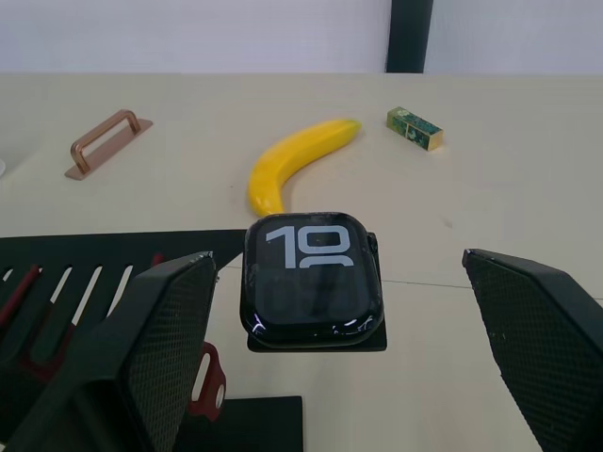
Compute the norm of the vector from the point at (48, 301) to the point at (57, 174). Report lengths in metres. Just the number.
0.376

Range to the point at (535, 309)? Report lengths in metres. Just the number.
0.073

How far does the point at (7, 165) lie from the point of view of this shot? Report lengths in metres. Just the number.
0.460

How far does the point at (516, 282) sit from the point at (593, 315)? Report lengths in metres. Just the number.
0.016

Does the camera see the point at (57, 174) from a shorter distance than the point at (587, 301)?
No

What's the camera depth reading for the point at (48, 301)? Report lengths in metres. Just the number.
0.135

